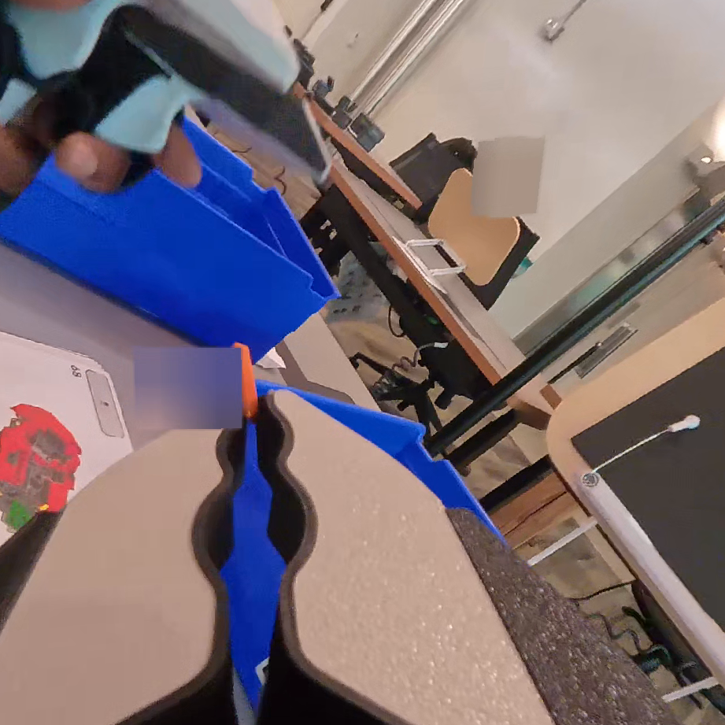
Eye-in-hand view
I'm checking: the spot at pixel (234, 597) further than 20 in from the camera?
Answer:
No.
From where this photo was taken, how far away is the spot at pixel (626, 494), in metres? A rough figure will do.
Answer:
0.54 m.
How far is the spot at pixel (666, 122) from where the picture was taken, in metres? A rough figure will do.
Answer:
4.91 m.
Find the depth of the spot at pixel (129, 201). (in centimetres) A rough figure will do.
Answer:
43 cm.
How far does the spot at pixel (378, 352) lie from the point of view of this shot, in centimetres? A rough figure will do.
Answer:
366 cm.
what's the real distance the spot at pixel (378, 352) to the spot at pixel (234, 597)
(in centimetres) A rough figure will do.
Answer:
335 cm.
